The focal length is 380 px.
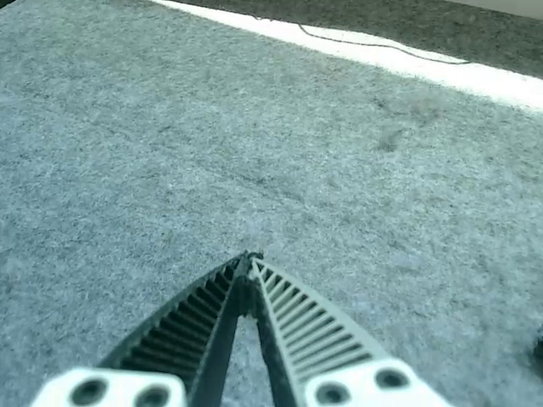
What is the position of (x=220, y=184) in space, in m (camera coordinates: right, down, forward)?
(-0.034, -0.013, 0.254)

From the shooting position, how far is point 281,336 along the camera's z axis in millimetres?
95

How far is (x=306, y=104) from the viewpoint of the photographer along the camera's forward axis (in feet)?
0.983

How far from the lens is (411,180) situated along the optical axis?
25.1cm

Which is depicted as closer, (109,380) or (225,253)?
(109,380)

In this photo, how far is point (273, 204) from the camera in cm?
24.4

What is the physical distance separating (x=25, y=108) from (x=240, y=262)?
10.67 inches

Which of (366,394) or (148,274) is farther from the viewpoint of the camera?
(148,274)

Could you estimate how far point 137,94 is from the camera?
31.2 centimetres

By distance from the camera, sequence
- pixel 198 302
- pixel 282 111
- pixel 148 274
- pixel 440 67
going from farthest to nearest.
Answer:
1. pixel 440 67
2. pixel 282 111
3. pixel 148 274
4. pixel 198 302

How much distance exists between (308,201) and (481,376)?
0.424 ft

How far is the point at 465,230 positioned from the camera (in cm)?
22.9

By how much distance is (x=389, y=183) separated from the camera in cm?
25.1

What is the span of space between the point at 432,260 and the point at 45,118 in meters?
0.295

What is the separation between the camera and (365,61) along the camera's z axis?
0.330m

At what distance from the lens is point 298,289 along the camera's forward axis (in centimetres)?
11.2

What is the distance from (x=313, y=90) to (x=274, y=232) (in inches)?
5.47

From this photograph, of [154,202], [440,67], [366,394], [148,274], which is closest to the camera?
[366,394]

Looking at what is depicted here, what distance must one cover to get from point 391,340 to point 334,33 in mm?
281

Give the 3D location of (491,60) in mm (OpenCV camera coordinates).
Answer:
(188, -122, 328)

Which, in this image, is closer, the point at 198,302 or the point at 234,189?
the point at 198,302

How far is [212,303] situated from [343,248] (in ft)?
0.420

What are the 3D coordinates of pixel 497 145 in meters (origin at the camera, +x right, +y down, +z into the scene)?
(0.159, -0.041, 0.269)
